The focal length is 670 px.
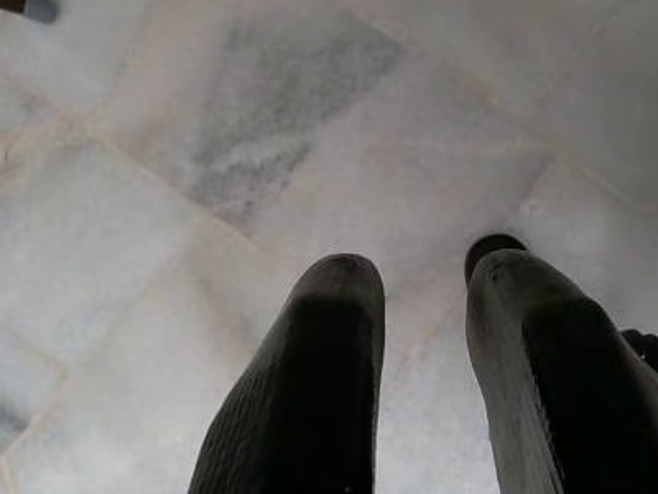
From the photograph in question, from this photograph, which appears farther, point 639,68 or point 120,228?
point 120,228

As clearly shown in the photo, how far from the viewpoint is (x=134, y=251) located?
0.736 meters

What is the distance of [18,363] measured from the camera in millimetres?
767

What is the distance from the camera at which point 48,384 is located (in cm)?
76.1

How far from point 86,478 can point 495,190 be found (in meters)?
0.539

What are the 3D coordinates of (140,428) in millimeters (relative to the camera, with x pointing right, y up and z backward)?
(-201, -195, -740)

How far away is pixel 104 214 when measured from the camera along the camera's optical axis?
29.21 inches

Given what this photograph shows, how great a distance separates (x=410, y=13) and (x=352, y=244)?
0.797 feet

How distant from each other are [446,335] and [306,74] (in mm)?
304

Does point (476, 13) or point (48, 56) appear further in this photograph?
point (48, 56)

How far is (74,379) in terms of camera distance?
29.69 inches

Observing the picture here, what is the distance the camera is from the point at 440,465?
67.1 centimetres

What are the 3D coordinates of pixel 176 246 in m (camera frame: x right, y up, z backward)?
(-0.161, 0.001, -0.726)

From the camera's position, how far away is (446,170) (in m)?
0.668

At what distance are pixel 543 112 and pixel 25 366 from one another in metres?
0.620

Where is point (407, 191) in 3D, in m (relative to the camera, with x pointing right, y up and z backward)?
(0.080, 0.056, -0.677)

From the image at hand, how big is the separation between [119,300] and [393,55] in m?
0.392

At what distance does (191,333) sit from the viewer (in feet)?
2.379

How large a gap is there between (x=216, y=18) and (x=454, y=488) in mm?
544

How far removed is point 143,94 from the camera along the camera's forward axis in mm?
730
